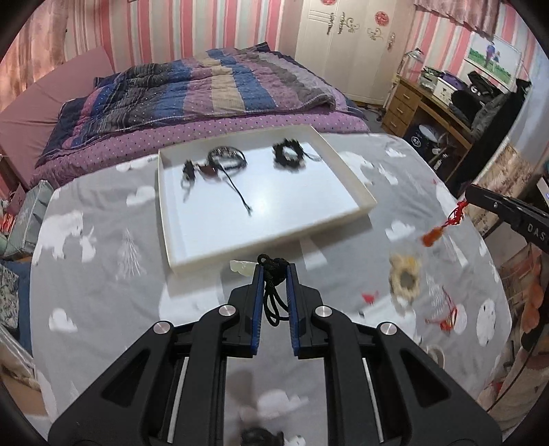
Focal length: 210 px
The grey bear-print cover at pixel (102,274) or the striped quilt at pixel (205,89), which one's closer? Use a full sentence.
Looking at the striped quilt at pixel (205,89) and the grey bear-print cover at pixel (102,274), what sits nearer the lens is the grey bear-print cover.

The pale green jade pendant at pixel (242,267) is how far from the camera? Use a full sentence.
The pale green jade pendant at pixel (242,267) is at a depth of 17.4 centimeters.

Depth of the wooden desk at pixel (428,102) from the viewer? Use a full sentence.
In this image, the depth of the wooden desk at pixel (428,102) is roughly 152.4 centimeters.

